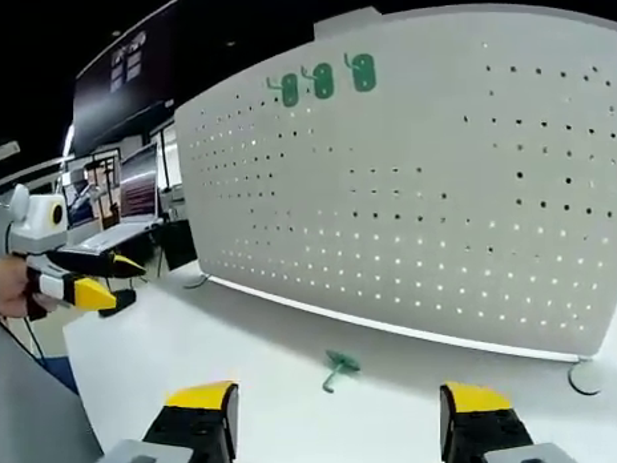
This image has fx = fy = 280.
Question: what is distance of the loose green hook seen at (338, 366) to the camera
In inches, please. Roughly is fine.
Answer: Approximately 11 inches.

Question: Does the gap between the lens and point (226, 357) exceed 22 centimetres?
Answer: Yes.

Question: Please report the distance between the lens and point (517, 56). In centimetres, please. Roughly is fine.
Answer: Roughly 17 centimetres.

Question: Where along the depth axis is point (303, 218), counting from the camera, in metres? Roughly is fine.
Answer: Looks like 0.38 metres.

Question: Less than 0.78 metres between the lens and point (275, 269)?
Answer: Yes.

